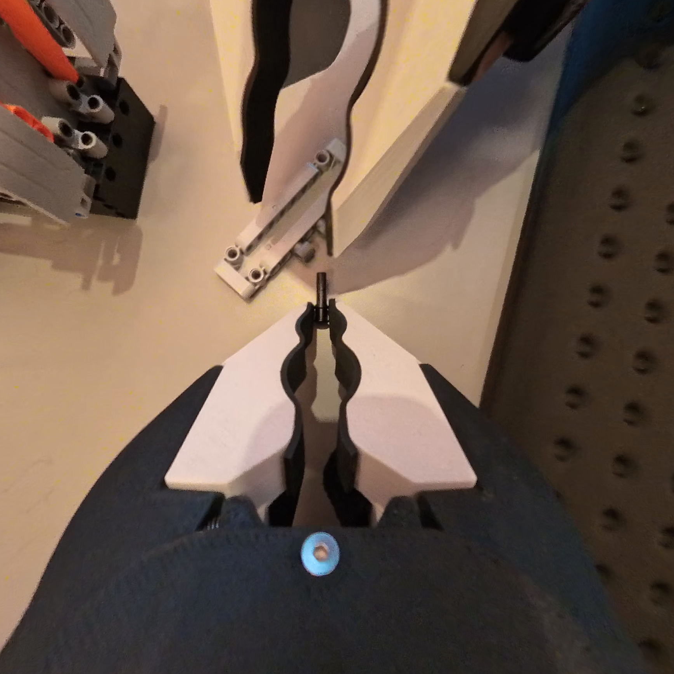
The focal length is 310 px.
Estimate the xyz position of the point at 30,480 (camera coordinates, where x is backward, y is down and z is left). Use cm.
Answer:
(-14.6, 7.0, 15.1)

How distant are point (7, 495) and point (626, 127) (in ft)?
1.093

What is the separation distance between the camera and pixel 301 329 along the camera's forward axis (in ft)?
0.373

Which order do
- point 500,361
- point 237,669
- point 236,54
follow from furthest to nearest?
point 500,361
point 236,54
point 237,669

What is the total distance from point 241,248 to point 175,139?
7.1 cm

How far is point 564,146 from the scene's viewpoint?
148mm

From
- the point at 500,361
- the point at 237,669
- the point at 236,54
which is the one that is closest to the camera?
the point at 237,669

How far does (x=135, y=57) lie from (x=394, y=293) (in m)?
0.189

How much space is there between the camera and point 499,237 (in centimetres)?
15.9

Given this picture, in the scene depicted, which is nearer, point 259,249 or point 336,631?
point 336,631

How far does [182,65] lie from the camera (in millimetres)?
163

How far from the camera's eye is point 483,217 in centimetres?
15.9

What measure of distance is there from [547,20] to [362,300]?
0.345ft

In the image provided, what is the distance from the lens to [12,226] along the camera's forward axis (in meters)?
0.156

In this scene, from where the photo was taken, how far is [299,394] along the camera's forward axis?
5.99 inches

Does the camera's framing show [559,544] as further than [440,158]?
No

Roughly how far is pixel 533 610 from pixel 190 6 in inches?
10.68

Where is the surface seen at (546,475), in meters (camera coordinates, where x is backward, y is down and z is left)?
(-0.130, 0.056, -0.084)

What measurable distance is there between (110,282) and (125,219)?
34 millimetres

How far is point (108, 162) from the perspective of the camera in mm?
134

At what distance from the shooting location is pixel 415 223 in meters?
0.159

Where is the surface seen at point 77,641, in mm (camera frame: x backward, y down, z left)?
(-39, 40, 34)

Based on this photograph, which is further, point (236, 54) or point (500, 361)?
point (500, 361)
